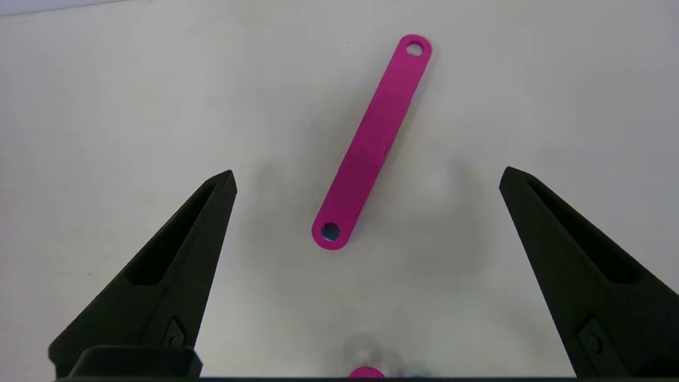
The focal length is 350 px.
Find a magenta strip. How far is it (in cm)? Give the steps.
Location: (373, 140)
Edge pixels: (323, 247), (421, 36)
Apparent size = √((421 − 323)² + (247 − 36)²) = 233 px
True size ≈ 12.9 cm
Depth = focal length × true size / apparent size = 350 × 12.9 / 233 = 19.4 cm
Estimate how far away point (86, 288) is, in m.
0.178
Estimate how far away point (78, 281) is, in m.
0.179
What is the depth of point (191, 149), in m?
0.195
